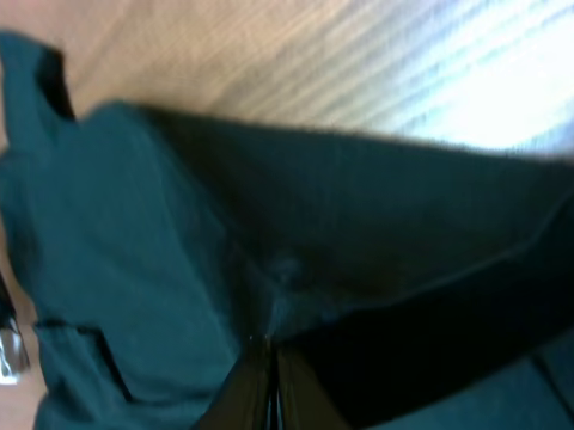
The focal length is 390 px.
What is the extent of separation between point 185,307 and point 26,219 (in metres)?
0.28

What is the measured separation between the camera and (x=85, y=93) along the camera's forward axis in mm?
347

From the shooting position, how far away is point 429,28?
178mm

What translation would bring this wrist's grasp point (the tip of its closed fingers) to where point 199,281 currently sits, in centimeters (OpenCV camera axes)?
(-6.5, 1.7, 20.5)

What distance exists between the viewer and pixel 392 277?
8.25 inches

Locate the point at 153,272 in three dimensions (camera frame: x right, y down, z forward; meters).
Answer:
(-0.117, 0.051, 0.336)

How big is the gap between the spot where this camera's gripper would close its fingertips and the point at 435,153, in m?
0.14

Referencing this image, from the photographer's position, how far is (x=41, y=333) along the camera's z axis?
1.611 feet

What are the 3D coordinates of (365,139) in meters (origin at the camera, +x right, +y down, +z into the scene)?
(0.041, -0.040, 0.207)

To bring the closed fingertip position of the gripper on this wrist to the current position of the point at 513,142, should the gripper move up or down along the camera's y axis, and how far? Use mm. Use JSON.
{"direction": "up", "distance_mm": 66}

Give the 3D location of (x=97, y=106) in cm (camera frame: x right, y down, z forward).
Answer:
(-16.8, -9.6, 33.5)

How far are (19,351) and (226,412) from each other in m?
0.70

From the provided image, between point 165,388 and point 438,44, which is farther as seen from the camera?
point 165,388

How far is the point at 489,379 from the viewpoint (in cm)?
19.5

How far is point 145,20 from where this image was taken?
0.926 feet

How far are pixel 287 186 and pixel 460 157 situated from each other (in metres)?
0.10

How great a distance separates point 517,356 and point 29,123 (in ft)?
1.53

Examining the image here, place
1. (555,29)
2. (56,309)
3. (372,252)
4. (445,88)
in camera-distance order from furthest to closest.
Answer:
(56,309) > (372,252) > (445,88) > (555,29)

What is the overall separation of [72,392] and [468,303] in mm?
487

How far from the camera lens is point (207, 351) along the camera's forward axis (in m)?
0.32

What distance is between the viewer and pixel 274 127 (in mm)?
238

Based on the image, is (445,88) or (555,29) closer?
(555,29)

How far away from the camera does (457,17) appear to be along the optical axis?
171mm

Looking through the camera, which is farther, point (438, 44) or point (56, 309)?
point (56, 309)

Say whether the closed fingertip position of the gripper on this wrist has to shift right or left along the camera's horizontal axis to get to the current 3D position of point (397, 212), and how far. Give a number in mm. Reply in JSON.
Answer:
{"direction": "right", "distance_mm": 62}

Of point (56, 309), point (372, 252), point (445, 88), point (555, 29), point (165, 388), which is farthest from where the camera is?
point (56, 309)

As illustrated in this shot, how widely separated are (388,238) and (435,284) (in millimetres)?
34
